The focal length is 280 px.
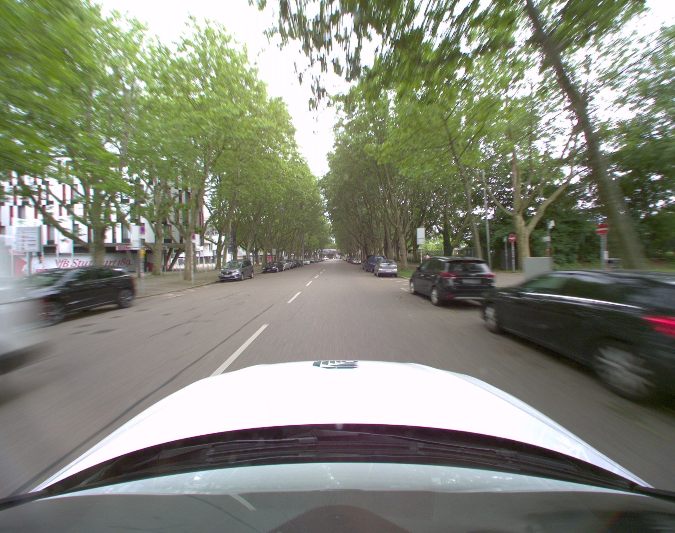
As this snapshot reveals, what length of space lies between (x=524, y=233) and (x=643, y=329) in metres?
20.6

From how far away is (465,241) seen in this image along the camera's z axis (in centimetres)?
3976

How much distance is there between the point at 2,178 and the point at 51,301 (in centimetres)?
1803

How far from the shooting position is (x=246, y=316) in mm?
7350

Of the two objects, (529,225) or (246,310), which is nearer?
(246,310)

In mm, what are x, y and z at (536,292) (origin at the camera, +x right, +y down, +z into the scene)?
(3390, 428, 4838)

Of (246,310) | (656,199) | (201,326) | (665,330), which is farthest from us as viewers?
(656,199)

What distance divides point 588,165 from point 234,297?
1205cm

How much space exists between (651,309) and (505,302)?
2.35 m

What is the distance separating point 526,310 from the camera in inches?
189

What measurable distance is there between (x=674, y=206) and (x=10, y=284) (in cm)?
3416

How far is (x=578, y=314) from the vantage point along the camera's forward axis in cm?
385

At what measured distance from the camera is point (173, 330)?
6.17 m

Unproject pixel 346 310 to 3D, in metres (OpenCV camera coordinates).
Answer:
(0.25, 1.26, 8.04)

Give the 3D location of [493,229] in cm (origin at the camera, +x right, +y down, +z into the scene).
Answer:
(1476, -343, 2646)

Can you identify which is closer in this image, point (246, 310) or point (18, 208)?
point (246, 310)

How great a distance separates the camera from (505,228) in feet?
75.1

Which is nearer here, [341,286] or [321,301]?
[321,301]

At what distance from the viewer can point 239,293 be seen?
13.0 metres

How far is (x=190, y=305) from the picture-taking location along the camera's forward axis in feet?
31.9

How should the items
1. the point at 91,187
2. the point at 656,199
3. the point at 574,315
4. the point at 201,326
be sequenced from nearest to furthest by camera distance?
1. the point at 574,315
2. the point at 201,326
3. the point at 91,187
4. the point at 656,199

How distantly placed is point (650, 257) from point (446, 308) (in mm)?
25219

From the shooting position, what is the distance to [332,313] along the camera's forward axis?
7.64 m
